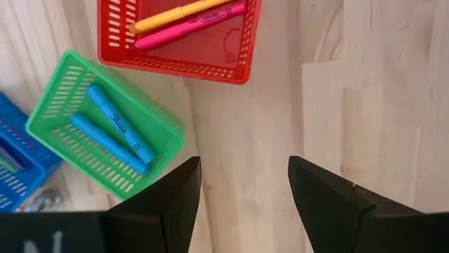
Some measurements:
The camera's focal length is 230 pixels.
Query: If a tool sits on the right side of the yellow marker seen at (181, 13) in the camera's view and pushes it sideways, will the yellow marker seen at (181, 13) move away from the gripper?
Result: Yes.
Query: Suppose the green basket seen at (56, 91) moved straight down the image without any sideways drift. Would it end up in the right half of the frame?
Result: No.
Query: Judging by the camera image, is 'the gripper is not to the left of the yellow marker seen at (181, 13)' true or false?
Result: True.
